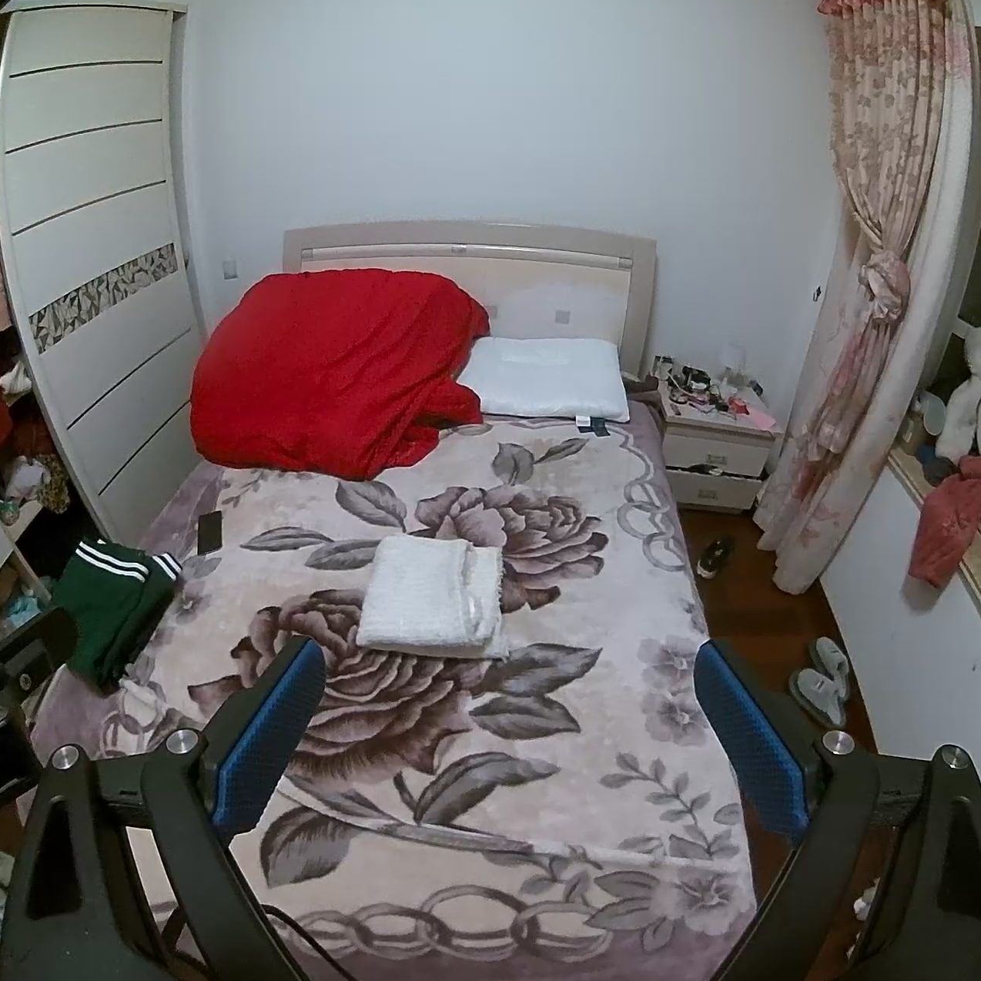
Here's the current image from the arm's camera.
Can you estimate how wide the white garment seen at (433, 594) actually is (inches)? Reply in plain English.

The width across the white garment seen at (433, 594) works out to 9.6 in.

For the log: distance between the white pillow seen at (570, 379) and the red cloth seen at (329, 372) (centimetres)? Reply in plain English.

The white pillow seen at (570, 379) and the red cloth seen at (329, 372) are 75.6 cm apart.

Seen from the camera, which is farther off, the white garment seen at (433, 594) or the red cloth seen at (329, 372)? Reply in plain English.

Between the red cloth seen at (329, 372) and the white garment seen at (433, 594), the one that lies farther from the camera is the red cloth.

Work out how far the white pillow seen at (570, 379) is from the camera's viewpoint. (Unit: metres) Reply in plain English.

The white pillow seen at (570, 379) sits 1.519 m from the camera.

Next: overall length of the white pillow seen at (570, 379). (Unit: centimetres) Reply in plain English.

The actual length of the white pillow seen at (570, 379) is close to 52.4 cm.

